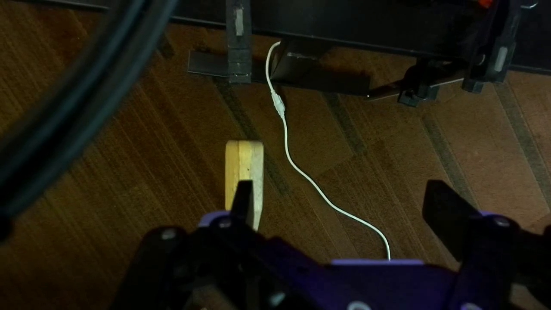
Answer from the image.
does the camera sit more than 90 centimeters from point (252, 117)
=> yes
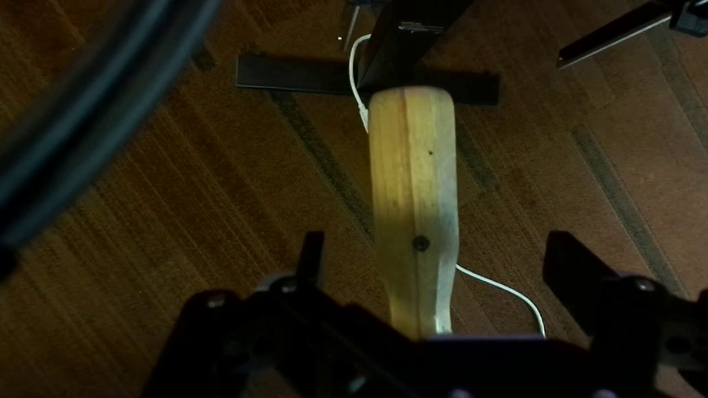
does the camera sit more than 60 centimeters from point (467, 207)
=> yes
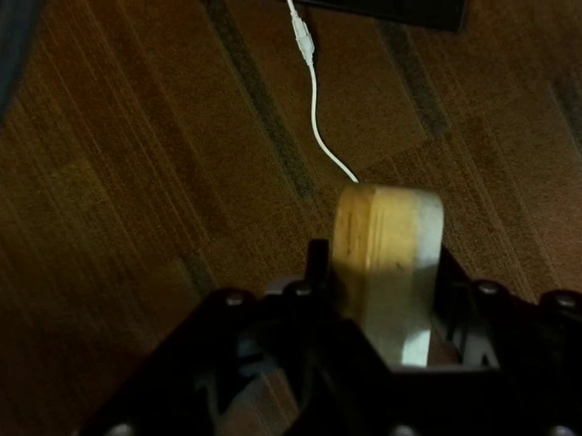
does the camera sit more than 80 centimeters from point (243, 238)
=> yes
